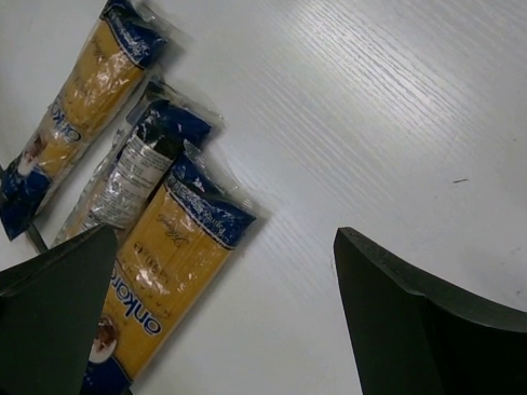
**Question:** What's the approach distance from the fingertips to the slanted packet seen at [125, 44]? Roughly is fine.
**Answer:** Roughly 0.23 m.

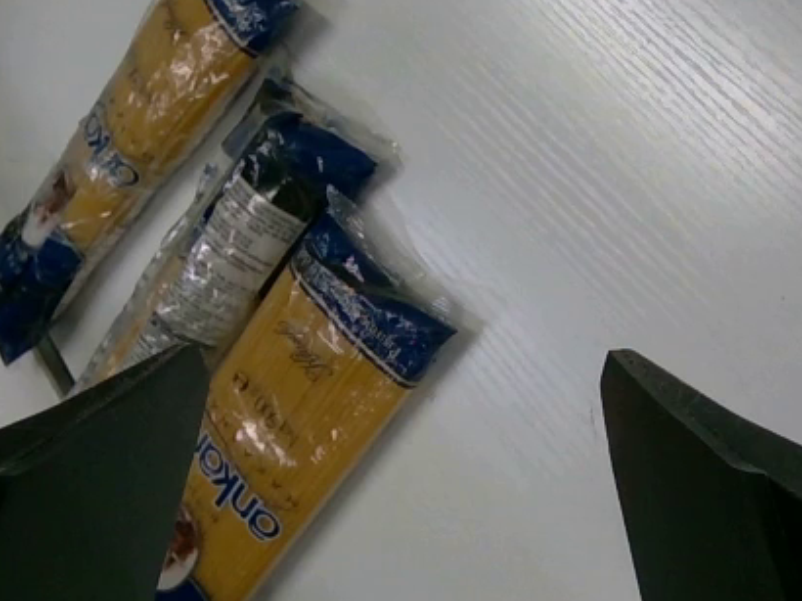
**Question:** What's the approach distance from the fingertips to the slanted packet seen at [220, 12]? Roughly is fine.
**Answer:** Roughly 0.23 m.

